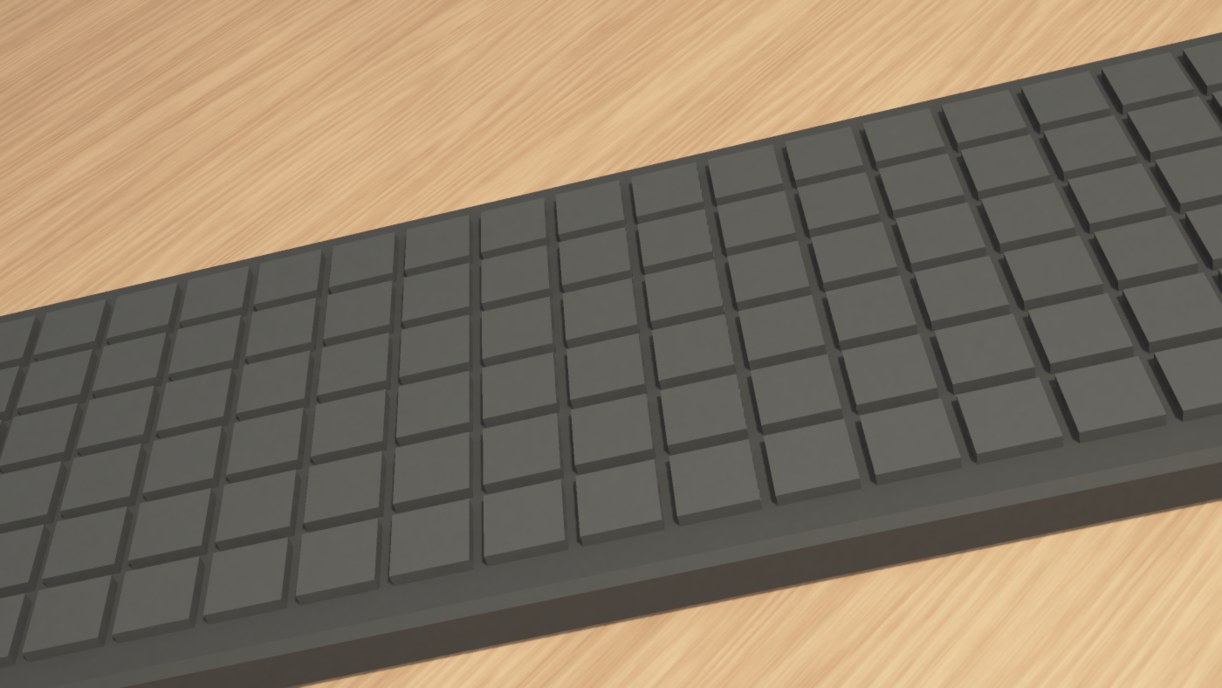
Quick one: depth of the keyboard located at <627, 391>?
(1) 7.6 cm
(2) 3.7 cm
(3) 32.3 cm
(4) 15.7 cm
Answer: 3
Work out how far the surface at <0, 275> is from the camera's viewpoint.
(1) 44.1 cm
(2) 136.1 cm
(3) 239.1 cm
(4) 77.4 cm
Answer: 1
Compute the depth of the surface at <777, 529> in camera coordinates.
(1) 41.2 cm
(2) 28.9 cm
(3) 20.2 cm
Answer: 2
the surface at <39, 322> further from lens than the surface at <644, 402>
(1) No
(2) Yes
Answer: 2
What's the distance from my viewpoint to the surface at <594, 26>?
(1) 26.1 cm
(2) 46.6 cm
Answer: 2
I need to know: is the surface at <172, 436> over 58 cm from the camera?
(1) Yes
(2) No
Answer: 2
From the camera, how far is the surface at <686, 269>?
(1) 19.9 cm
(2) 34.6 cm
Answer: 2
If you measured straight from the keyboard located at <627, 391> to the surface at <686, 269> with a ruler, what would you get?
(1) 3.8 cm
(2) 1.8 cm
Answer: 1
